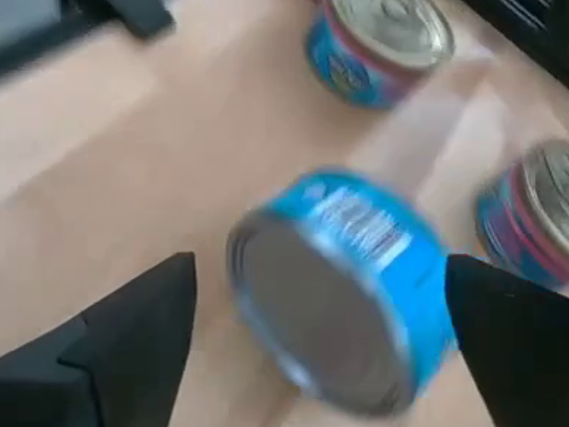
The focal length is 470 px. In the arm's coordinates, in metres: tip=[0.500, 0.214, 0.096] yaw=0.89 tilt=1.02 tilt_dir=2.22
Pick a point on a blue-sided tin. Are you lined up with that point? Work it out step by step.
Blue-sided tin: pixel (336, 253)
Going straight down, the gripper lands at: (215, 375)
Gap right in the picture ≈ 0.012 m
Gap up in the picture ≈ 0.016 m
Picture right, in the arm's axes = (cos(yaw), sin(yaw)) = (cos(0.89), sin(0.89)) = (0.629, 0.777)
Picture up, in the arm's axes = (-sin(yaw), cos(yaw)) = (-0.777, 0.629)
Move = gap right * picture right + gap up * picture up = 0.012 * (0.629, 0.777) + 0.016 * (-0.777, 0.629) = (-0.005, 0.019) m
Target = tip + move = (0.500, 0.214) + (-0.005, 0.019) = (0.495, 0.233) m
Length of the move = sqrt((-0.005)^2 + 0.019^2) = 0.01965 m
Lined up (within 0.02 m)? 0.01965 < 0.02, so yes
